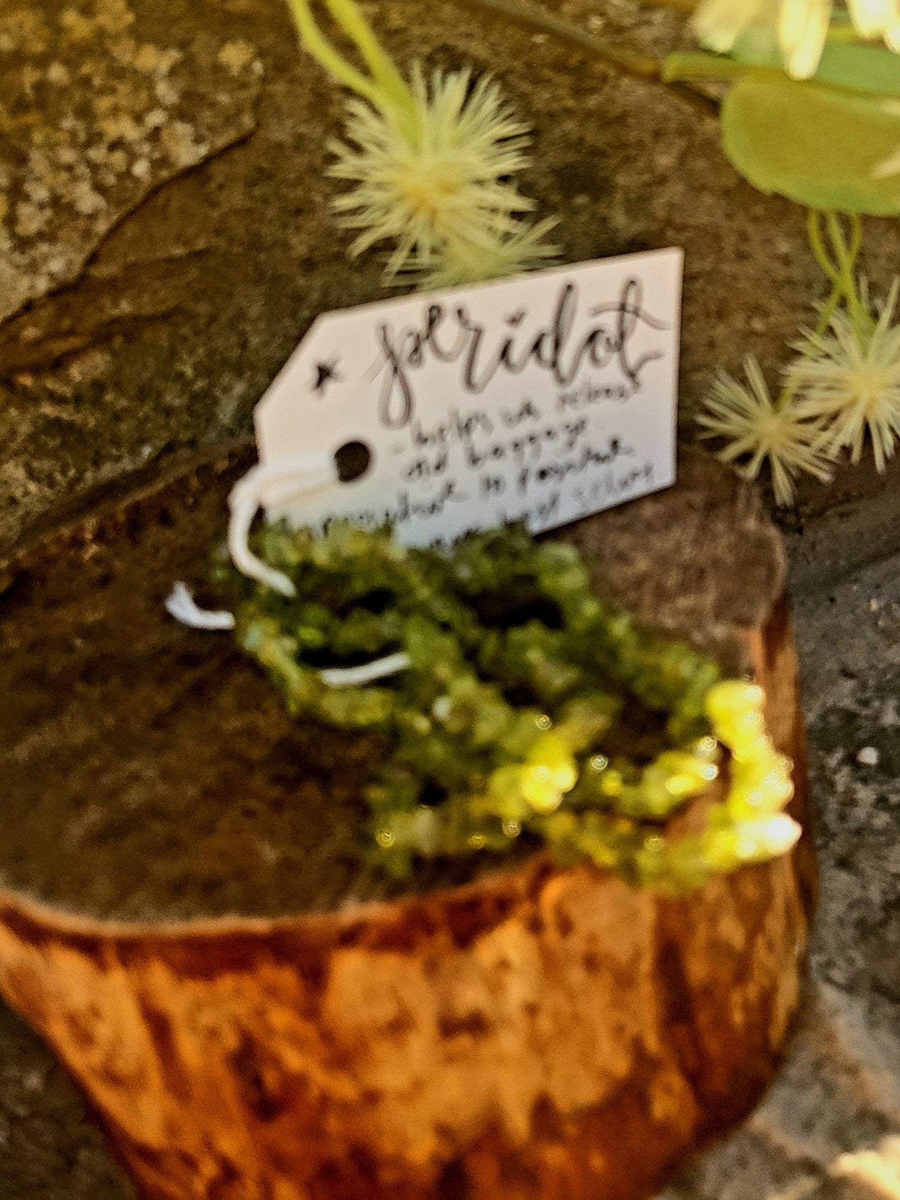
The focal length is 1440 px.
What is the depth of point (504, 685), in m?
0.204
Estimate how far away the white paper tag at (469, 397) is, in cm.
23.3
